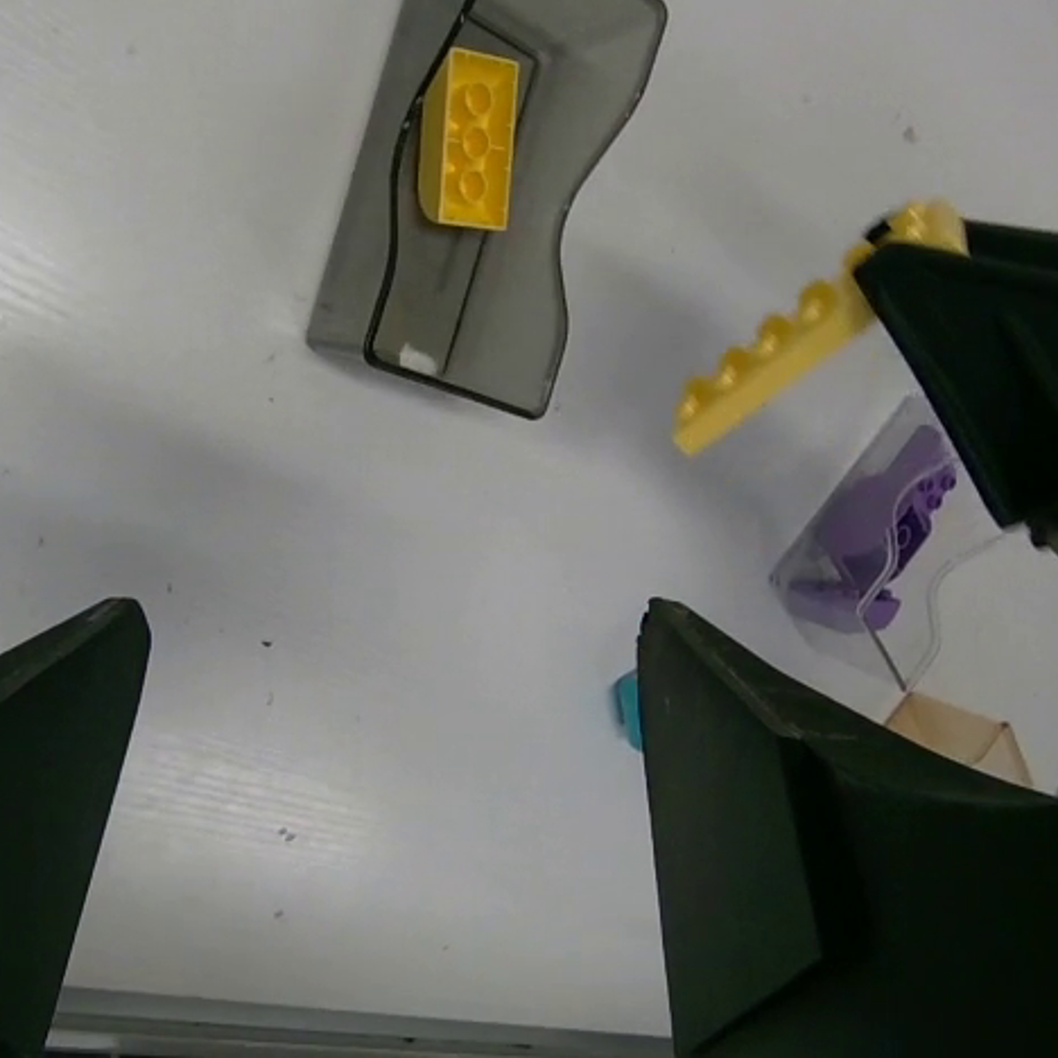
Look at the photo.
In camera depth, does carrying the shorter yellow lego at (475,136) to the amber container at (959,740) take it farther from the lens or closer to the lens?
farther
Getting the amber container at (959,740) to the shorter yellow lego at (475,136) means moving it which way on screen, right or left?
left
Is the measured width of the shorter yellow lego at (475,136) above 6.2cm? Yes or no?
no
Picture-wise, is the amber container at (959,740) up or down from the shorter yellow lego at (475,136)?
down
